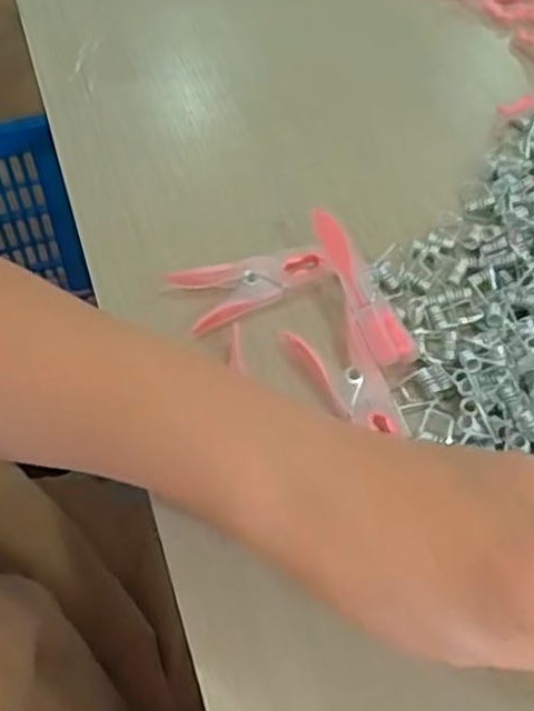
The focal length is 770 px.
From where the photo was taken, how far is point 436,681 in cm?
28.1

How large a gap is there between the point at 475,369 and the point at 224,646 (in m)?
0.153

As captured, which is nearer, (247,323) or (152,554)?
(247,323)

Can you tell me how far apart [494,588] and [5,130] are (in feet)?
2.666

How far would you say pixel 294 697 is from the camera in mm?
281

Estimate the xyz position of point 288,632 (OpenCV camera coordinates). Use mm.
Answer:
(8, 101, 294)

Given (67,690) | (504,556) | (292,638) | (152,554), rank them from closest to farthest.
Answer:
1. (504,556)
2. (292,638)
3. (67,690)
4. (152,554)

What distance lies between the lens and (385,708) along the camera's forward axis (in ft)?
0.910

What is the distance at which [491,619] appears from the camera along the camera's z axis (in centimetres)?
21.4

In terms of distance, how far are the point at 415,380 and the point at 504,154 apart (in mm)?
157

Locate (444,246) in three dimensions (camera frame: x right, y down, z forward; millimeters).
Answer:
(89, -56, 386)

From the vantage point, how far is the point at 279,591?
0.303 m

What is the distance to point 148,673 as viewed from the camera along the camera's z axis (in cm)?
42.6

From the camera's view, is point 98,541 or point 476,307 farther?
point 98,541

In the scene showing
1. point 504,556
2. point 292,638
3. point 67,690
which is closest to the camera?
point 504,556

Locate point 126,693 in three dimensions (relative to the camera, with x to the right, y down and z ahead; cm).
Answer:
(-7.3, 17.2, 41.1)

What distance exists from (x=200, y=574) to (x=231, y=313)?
0.386 feet

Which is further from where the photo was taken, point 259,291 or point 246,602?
point 259,291

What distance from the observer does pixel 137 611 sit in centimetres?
44.9

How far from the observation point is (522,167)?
41.1 cm

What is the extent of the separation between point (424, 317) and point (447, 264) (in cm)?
3.7

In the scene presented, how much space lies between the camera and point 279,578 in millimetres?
305

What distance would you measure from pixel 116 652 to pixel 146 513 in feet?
0.310
